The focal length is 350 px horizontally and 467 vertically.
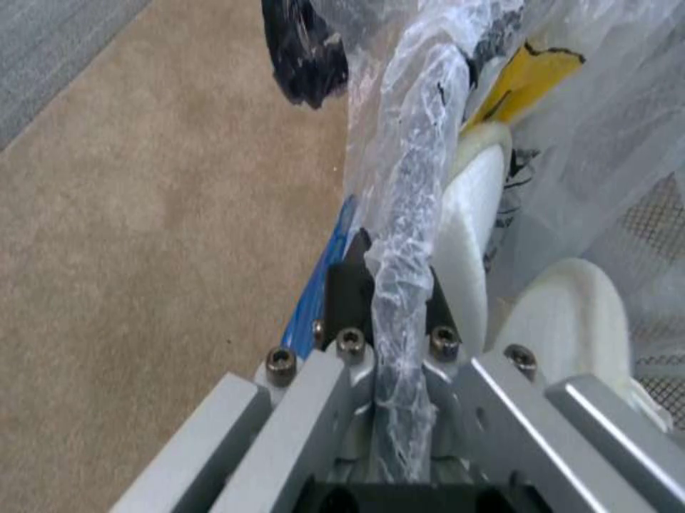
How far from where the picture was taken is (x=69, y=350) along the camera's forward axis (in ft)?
1.282

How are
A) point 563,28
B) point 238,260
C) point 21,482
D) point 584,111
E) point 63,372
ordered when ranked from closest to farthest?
point 563,28
point 584,111
point 21,482
point 63,372
point 238,260

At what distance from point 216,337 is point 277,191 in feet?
0.704

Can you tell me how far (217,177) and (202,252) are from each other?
11.5 cm

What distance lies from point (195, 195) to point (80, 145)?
7.41 inches

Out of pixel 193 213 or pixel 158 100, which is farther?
pixel 158 100

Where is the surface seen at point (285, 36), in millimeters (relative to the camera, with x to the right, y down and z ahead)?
(-22, -66, 138)

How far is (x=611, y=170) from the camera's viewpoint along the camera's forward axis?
7.27 inches

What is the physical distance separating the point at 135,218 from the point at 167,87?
9.49 inches

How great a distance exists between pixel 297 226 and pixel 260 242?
2.47 inches

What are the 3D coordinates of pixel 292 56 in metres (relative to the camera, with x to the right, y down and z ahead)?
(-0.020, -0.061, 0.139)

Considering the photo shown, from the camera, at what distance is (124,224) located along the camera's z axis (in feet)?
1.584

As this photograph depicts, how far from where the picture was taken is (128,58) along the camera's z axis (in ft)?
2.134

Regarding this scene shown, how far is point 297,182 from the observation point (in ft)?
1.935

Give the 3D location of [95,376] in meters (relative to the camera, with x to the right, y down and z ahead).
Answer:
(-0.274, 0.098, 0.385)

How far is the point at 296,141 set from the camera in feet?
2.092

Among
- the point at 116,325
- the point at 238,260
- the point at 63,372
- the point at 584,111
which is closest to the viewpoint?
the point at 584,111

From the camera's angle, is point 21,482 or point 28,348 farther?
point 28,348

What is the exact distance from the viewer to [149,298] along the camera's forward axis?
17.36 inches

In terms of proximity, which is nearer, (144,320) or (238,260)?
(144,320)

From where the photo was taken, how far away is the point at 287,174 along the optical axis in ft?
1.944

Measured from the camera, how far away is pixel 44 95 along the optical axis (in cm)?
56.8

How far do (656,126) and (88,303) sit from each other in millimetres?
534
